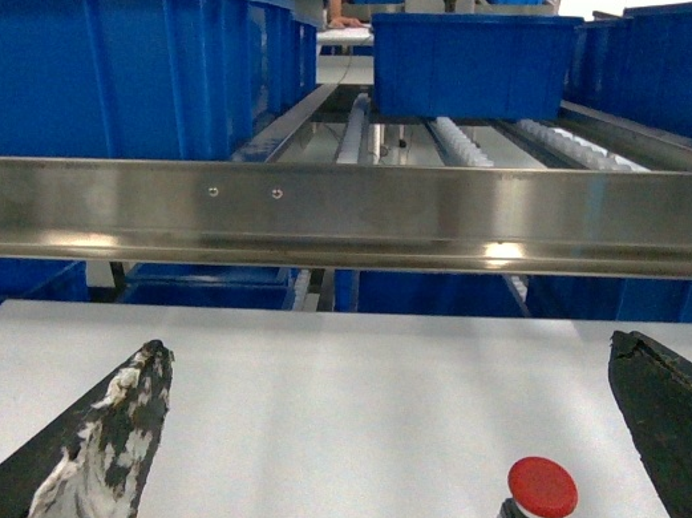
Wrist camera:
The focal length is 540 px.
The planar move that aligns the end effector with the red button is ten centimetres right and twenty-one centimetres down.
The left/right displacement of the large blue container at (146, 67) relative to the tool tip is eighteen centimetres left.
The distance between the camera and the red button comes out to thirty-one centimetres.
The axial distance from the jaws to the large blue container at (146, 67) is thirty-eight centimetres.
